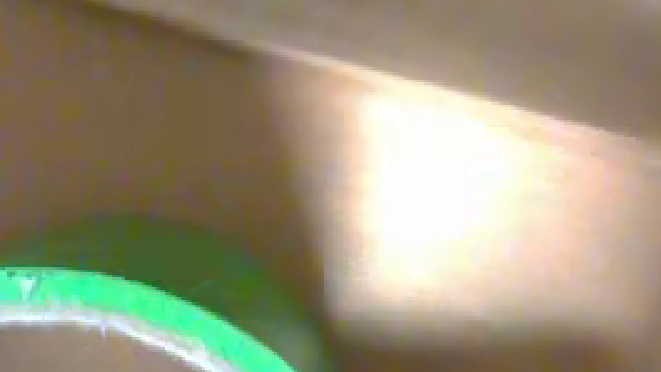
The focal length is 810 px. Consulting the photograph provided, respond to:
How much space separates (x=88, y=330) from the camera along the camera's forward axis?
15.3cm

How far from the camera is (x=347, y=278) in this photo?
15.5 cm

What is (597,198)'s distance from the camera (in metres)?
0.157

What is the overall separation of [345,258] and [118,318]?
0.063 m

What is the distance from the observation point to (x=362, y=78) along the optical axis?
0.152 meters

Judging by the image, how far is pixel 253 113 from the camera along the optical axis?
0.151m

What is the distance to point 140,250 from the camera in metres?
0.127

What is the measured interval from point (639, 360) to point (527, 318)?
0.084ft

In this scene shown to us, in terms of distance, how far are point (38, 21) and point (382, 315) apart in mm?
83

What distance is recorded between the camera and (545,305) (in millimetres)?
159

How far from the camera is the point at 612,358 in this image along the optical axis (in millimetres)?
161

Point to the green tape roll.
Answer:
(160, 250)

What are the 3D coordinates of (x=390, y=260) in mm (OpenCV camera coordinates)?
(12, 15, 155)

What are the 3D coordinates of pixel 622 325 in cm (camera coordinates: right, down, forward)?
(5.8, 2.8, 16.1)

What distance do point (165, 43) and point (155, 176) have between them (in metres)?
0.024
